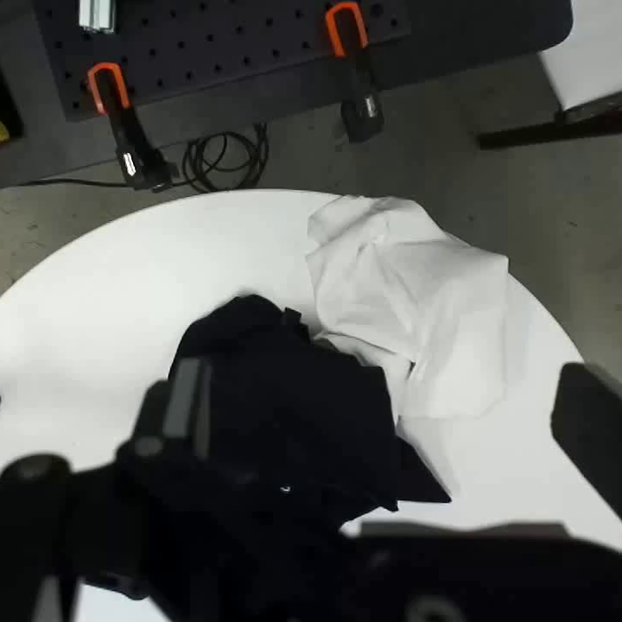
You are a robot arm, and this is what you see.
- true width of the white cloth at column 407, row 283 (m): 0.203
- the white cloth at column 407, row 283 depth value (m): 0.692
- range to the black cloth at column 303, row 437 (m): 0.691
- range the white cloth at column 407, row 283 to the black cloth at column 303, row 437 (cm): 20.3
